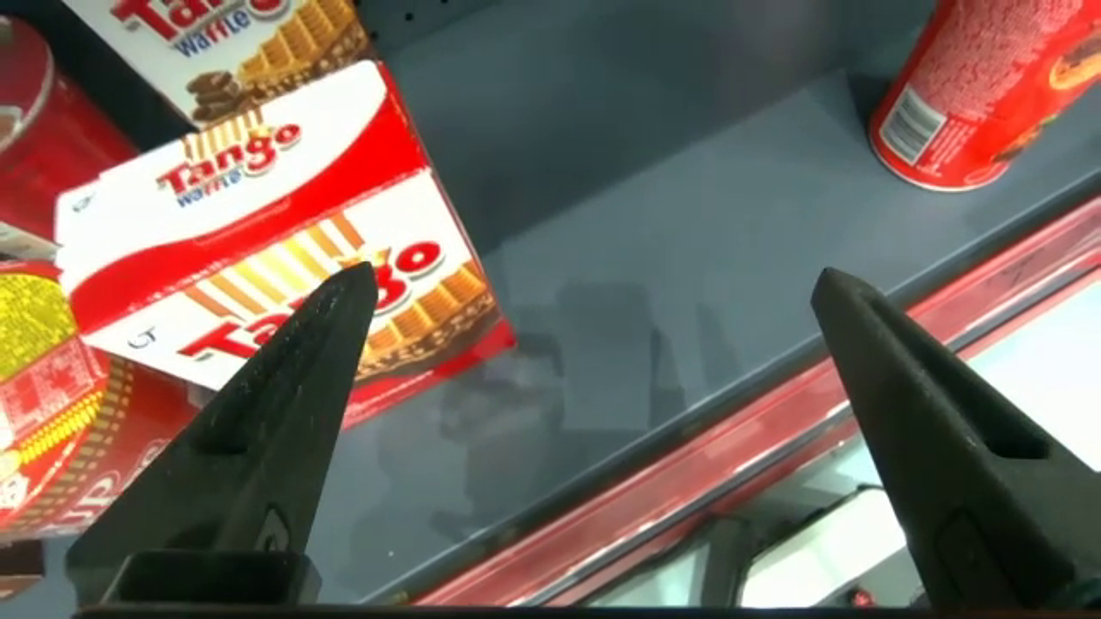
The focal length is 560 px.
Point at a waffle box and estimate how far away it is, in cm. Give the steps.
Position in the image: (209, 231)
Endpoints: (113, 352), (445, 196)
Size in pixels = sqrt((445 - 113)^2 + (352 - 196)^2) = 367 px
Real size ≈ 9.7 cm
Depth = focal length * real size / size in pixels = 560 * 9.7 / 367 = 14.8 cm
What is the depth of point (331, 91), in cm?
15.8
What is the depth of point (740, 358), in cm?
25.9
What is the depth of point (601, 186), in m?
0.303
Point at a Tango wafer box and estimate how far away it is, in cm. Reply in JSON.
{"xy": [224, 52], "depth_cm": 25.2}
